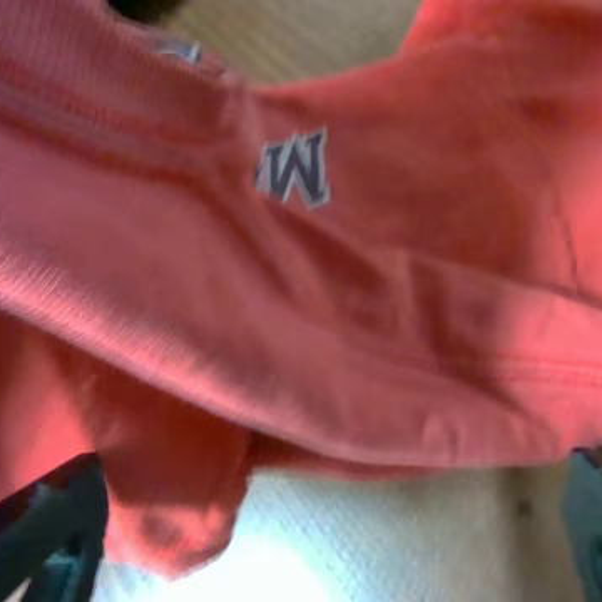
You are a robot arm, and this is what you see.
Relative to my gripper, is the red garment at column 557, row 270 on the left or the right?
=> Right.
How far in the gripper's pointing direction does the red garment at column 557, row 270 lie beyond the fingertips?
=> 0.100 metres.
